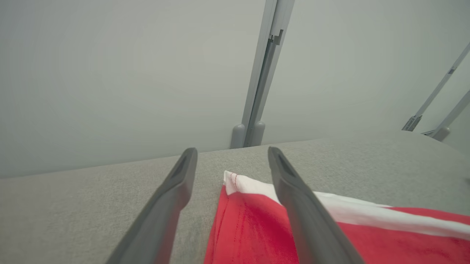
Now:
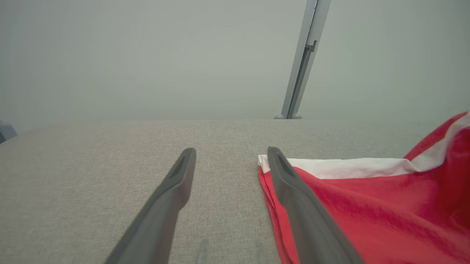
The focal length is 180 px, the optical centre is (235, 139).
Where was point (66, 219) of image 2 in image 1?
out of view
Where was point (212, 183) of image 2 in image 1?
out of view
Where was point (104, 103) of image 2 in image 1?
out of view
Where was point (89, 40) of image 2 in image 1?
out of view
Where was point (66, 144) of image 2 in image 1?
out of view
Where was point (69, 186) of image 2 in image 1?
out of view
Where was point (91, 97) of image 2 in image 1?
out of view
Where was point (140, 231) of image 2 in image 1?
on the gripper
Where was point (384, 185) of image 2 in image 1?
out of view
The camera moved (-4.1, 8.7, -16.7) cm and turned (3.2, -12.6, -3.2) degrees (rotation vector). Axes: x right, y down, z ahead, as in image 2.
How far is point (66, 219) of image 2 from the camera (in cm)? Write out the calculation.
Match in image 1: out of view, so can't triangulate
Estimated depth ~ 17.0 cm
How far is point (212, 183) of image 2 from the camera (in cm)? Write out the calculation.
Match in image 1: out of view, so can't triangulate
Estimated depth ~ 21.9 cm
